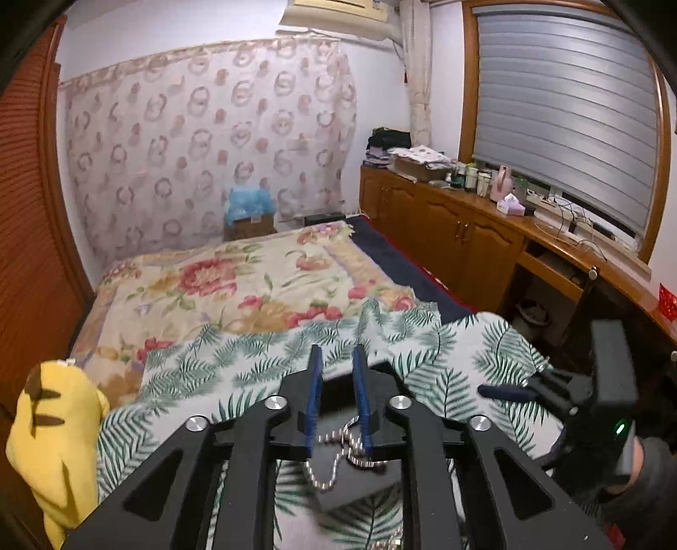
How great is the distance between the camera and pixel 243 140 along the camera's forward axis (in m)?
1.588

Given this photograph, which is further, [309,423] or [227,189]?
[227,189]

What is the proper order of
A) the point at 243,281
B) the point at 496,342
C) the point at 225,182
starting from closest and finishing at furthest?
the point at 496,342, the point at 243,281, the point at 225,182

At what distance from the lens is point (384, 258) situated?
1.162 meters

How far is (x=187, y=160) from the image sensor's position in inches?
57.25

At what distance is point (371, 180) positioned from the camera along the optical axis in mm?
2034

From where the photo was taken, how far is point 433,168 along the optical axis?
146.6 cm

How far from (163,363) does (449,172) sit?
1880mm

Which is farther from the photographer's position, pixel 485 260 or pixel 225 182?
pixel 225 182

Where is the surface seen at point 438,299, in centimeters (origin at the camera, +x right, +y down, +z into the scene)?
(37.3, 4.2, 92.0)

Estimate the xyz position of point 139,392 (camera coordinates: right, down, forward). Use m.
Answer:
(-0.528, 0.279, 0.502)

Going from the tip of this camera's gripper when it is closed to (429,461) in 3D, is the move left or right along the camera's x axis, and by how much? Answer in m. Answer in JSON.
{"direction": "right", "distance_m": 0.024}

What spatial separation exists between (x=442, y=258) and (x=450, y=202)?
36.5cm

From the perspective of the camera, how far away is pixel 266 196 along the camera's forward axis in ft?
6.045

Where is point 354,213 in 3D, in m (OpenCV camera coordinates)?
(0.149, -0.680, 2.308)

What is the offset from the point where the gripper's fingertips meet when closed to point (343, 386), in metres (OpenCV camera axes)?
(0.006, 0.071, 0.135)

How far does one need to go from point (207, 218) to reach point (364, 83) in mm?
1688

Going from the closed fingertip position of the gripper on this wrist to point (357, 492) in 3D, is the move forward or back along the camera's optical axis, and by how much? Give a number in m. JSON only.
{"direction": "forward", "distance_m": 0.067}

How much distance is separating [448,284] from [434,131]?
4.152ft

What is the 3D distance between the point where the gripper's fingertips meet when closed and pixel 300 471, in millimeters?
181

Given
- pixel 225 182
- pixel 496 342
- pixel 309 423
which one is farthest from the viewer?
pixel 225 182

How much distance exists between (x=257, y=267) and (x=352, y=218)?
700 millimetres

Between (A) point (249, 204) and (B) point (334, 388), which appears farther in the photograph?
(A) point (249, 204)

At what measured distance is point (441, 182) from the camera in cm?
151.7

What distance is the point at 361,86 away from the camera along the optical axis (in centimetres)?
166.8

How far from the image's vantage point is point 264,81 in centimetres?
138.1

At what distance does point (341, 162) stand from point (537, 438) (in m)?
2.155
